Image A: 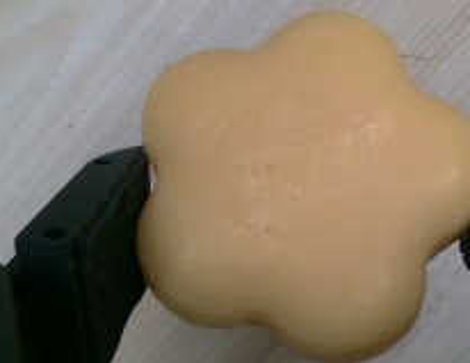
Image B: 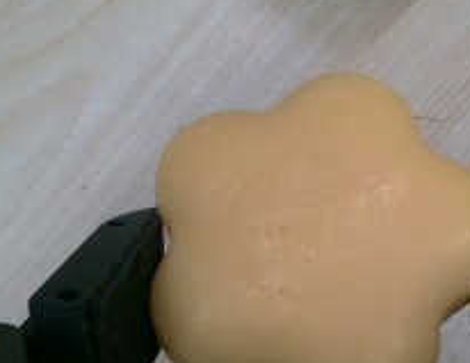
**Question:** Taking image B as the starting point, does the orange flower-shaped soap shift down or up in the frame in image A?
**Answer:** up

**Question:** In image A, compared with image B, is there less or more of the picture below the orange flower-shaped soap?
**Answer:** more

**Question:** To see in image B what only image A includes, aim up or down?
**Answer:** down

